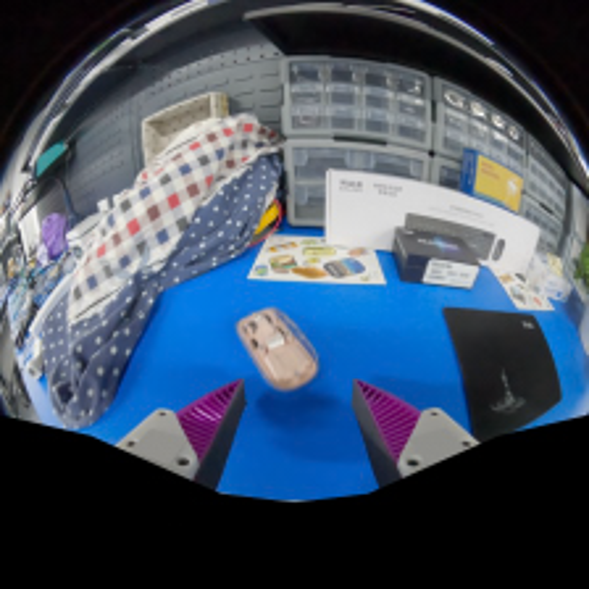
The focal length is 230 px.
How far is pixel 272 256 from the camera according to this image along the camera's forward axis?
0.40 meters

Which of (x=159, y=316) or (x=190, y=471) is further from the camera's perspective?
(x=159, y=316)

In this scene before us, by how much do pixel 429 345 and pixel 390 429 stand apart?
0.631 ft

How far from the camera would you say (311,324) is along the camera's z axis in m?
0.28

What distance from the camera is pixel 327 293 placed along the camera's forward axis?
322 millimetres

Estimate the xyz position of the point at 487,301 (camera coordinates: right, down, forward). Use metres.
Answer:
(0.334, 0.013, 0.290)

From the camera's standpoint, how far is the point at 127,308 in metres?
0.26

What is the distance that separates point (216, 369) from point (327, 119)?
0.44 meters

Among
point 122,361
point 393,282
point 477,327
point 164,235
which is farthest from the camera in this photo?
point 393,282

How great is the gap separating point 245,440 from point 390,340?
0.626ft

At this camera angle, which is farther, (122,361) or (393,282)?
(393,282)

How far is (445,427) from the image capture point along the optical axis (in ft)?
0.24

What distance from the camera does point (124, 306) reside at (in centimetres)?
25.7

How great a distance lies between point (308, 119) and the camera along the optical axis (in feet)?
1.10

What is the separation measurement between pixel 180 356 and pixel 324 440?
18.5 centimetres

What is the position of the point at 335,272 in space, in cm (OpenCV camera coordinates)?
(6.3, -3.4, 35.9)

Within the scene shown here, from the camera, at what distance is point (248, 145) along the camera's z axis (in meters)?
0.40

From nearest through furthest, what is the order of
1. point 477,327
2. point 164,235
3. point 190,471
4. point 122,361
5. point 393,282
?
point 190,471 < point 122,361 < point 477,327 < point 164,235 < point 393,282

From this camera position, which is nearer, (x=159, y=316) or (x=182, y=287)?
(x=159, y=316)

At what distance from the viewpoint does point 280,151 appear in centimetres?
40.6

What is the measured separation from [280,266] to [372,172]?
0.25 meters

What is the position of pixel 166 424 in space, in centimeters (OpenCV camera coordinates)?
(-6.0, 6.2, 8.2)

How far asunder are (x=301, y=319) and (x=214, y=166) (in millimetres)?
286
